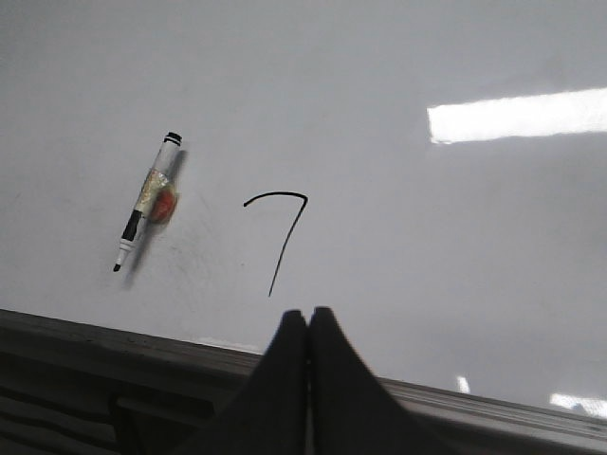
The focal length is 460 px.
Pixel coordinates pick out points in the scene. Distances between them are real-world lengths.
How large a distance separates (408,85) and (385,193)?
0.307 feet

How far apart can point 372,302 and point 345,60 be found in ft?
0.701

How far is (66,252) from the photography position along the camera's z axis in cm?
47.9

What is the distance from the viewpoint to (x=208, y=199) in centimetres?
42.4

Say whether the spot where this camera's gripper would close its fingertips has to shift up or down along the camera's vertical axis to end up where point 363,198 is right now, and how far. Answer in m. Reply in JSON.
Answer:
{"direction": "up", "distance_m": 0.047}

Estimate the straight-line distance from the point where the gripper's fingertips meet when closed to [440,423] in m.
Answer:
0.215

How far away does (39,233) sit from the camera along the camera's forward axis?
1.659 feet

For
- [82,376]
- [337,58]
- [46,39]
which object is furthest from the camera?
[46,39]

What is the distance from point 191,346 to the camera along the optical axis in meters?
0.381

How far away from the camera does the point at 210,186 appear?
16.86 inches

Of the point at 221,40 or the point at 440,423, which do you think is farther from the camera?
the point at 221,40

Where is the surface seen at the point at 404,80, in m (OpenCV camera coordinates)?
(0.079, -0.112, 0.379)

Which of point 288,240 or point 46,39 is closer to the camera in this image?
point 288,240

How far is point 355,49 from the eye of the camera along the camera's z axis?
40.9cm

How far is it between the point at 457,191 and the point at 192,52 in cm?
32.0

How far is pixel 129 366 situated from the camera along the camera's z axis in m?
0.412

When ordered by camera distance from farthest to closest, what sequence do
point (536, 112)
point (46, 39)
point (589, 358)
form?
point (46, 39) > point (536, 112) > point (589, 358)

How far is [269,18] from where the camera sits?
462mm

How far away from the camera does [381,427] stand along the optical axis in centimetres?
6.6

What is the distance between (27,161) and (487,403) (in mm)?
544

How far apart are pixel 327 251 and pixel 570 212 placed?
0.547ft

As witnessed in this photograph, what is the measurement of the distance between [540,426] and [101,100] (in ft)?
1.695

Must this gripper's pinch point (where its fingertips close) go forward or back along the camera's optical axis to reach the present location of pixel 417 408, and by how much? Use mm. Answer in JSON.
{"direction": "forward", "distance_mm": 181}

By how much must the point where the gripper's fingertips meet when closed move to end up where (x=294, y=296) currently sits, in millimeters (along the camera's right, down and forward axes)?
(-11, 29, 242)

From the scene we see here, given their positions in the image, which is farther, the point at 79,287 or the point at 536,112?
the point at 79,287

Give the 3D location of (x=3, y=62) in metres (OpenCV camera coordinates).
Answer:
(-0.418, -0.214, 0.643)

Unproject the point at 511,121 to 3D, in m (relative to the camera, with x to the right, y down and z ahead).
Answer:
(0.146, -0.069, 0.335)
